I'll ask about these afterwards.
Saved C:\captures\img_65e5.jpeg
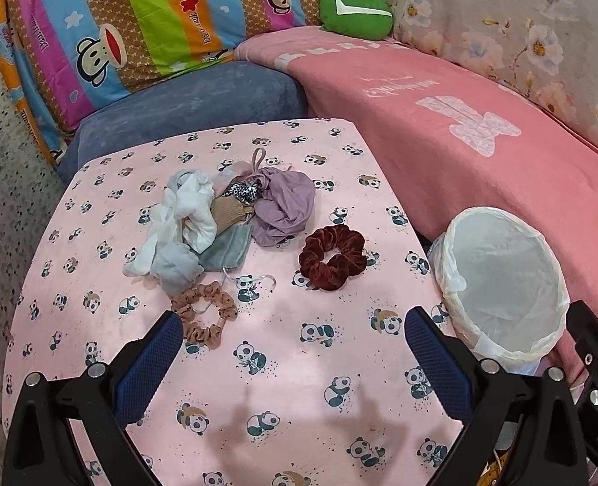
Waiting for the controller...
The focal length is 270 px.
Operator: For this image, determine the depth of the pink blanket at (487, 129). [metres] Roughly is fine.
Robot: Roughly 0.46 metres.
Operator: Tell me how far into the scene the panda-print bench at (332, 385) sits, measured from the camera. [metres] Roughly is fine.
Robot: The camera is 0.24 metres from the panda-print bench at (332, 385).
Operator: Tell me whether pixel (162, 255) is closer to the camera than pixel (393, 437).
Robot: no
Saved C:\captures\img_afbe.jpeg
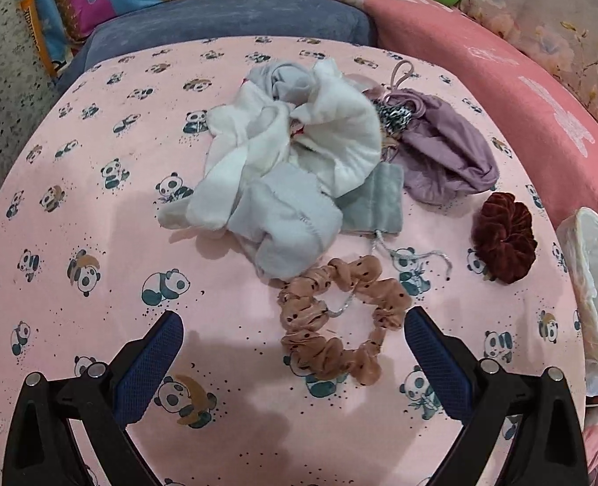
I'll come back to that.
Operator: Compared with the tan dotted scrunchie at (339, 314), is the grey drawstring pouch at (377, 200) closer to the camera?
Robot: no
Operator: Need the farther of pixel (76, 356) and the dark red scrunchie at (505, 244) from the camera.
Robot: I think the dark red scrunchie at (505, 244).
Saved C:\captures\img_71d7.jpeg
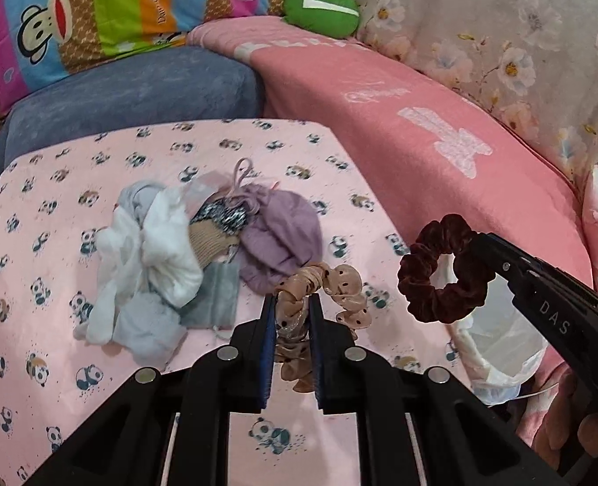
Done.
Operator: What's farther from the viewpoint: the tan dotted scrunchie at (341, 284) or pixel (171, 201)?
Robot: It's pixel (171, 201).
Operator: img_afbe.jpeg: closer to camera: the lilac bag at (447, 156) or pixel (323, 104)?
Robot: Pixel (323, 104), by the look of it.
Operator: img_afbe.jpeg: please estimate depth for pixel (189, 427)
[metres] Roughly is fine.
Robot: That's 0.12 metres.
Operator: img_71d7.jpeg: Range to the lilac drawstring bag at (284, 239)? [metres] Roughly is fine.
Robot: The lilac drawstring bag at (284, 239) sits about 0.25 metres away.
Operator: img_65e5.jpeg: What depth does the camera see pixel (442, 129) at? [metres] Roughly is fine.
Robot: About 0.44 metres from the camera.
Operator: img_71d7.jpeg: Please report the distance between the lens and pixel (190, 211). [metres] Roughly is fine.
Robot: The camera is 0.27 metres from pixel (190, 211).
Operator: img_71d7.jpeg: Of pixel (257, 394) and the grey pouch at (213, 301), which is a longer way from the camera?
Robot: The more distant is the grey pouch at (213, 301).
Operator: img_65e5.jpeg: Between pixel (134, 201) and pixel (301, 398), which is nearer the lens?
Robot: Pixel (301, 398) is closer.
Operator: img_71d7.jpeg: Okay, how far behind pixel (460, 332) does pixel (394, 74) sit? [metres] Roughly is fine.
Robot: Approximately 0.45 metres.
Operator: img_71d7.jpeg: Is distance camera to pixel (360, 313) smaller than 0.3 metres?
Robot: yes
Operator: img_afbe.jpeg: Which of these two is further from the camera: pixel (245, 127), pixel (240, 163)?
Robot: That would be pixel (245, 127).
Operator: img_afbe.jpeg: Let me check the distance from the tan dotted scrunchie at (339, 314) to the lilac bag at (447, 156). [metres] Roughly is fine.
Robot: It's about 0.14 metres.
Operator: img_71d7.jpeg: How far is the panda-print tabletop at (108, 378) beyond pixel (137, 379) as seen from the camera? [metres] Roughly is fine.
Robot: That's about 0.12 metres.
